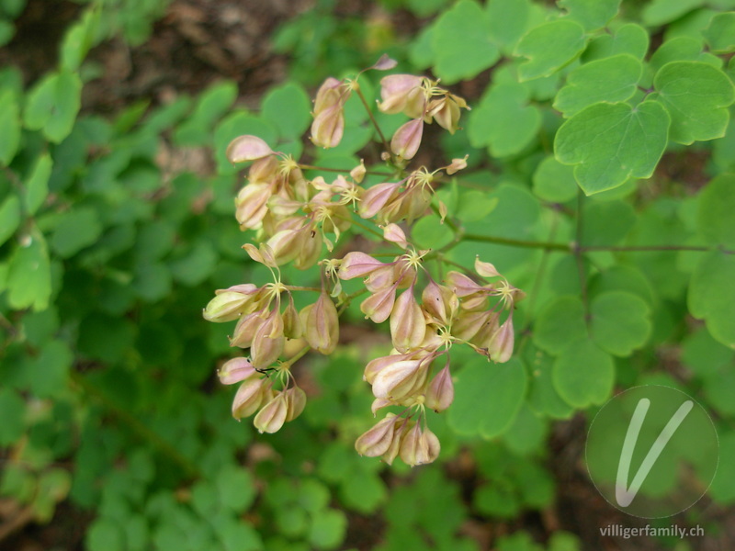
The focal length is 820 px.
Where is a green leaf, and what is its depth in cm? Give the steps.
Position in the image: (613, 143)
Edges: (557, 159), (668, 126)
Size in pixels = sqrt((668 - 557)^2 + (159 - 126)^2) = 116 px
Physical size: about 2.5 cm
Depth = focal length * physical size / size in pixels = 820 * 2.5 / 116 = 17.7 cm
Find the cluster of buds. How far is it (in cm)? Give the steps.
Position in the image: (389, 285)
Edges: (347, 81), (369, 455)
Size in pixels = sqrt((369 - 347)^2 + (455 - 81)^2) = 375 px
Physical size: about 7.8 cm
Depth = focal length * physical size / size in pixels = 820 * 7.8 / 375 = 17.1 cm
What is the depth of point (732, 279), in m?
0.198
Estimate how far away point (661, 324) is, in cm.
25.6
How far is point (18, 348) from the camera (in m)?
0.256
